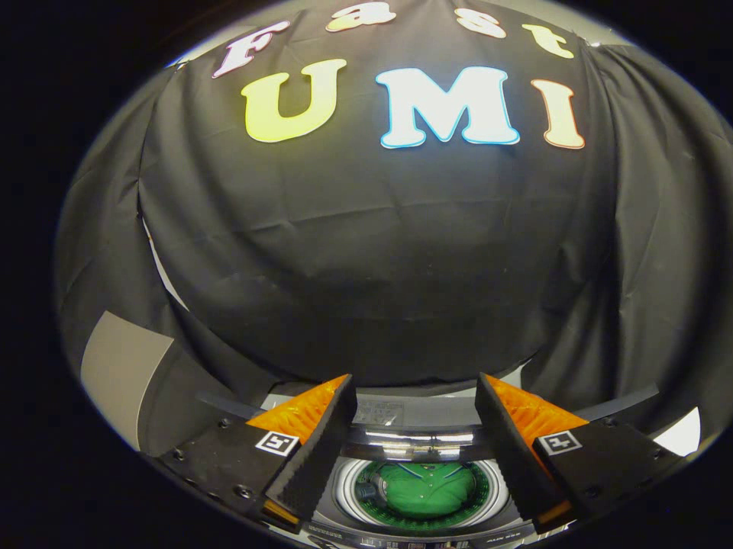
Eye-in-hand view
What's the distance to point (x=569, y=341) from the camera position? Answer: 68.4 centimeters
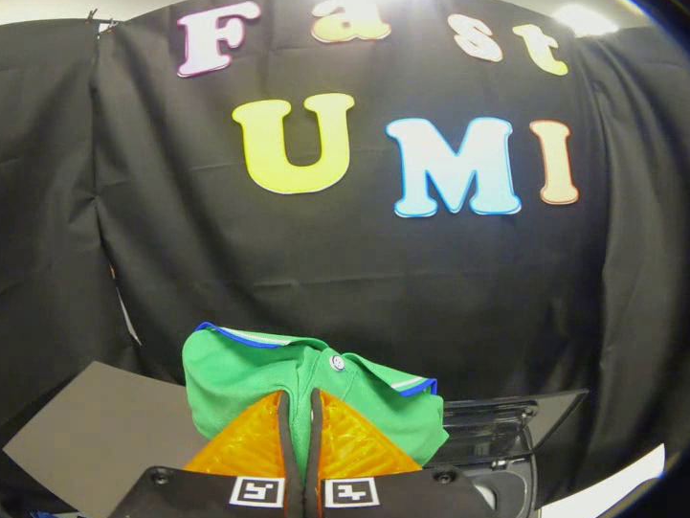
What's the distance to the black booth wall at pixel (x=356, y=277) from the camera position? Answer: 85.0 centimeters
